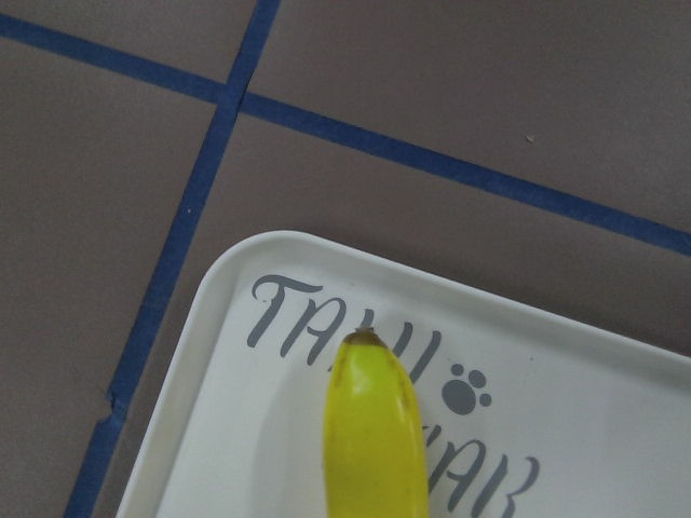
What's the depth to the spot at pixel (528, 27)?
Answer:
224 mm
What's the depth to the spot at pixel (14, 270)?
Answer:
203 mm
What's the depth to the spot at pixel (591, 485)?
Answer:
195 mm
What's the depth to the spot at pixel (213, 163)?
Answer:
211 mm
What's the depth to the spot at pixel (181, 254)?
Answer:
206 mm
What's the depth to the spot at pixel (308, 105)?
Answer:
216 mm
